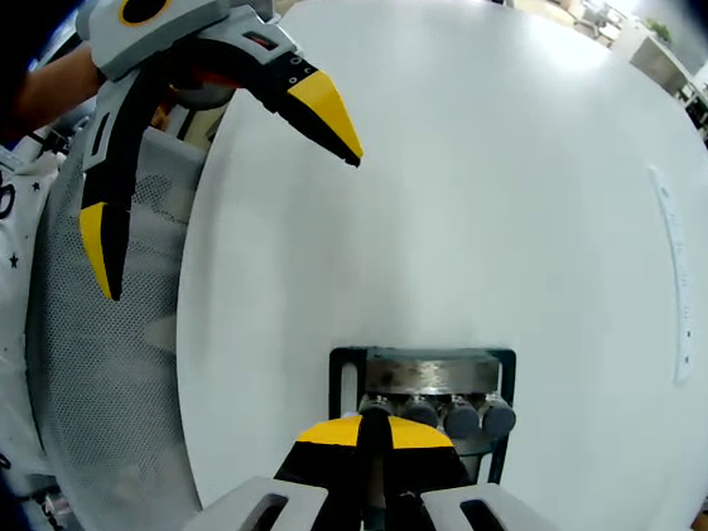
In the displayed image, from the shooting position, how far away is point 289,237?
0.698 feet

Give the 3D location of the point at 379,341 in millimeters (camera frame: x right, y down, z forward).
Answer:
(18, 54, 185)

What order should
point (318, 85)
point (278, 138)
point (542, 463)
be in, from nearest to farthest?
point (318, 85), point (542, 463), point (278, 138)

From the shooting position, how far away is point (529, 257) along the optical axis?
7.15 inches

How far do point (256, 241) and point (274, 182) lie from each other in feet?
0.19

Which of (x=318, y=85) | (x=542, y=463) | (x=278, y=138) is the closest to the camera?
(x=318, y=85)

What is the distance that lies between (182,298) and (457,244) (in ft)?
0.81

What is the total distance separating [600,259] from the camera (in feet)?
0.56

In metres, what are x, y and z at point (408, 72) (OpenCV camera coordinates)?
(0.057, -0.223, 0.244)

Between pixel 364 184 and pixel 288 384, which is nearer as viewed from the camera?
pixel 288 384

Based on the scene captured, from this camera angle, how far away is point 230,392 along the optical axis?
7.53 inches

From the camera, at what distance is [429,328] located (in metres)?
0.18

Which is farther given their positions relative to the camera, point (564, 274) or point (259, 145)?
point (259, 145)

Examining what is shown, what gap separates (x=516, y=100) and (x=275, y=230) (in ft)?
0.96

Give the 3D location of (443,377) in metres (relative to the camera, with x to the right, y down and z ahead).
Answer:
(0.049, 0.062, 0.132)

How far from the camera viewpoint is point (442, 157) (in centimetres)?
21.1

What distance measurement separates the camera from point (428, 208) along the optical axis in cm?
20.2

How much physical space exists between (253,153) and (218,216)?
0.236ft

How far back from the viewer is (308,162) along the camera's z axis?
228mm

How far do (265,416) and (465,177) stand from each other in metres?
0.26

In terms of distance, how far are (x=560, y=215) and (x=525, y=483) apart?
0.24m

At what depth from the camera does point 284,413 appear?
18.2 cm
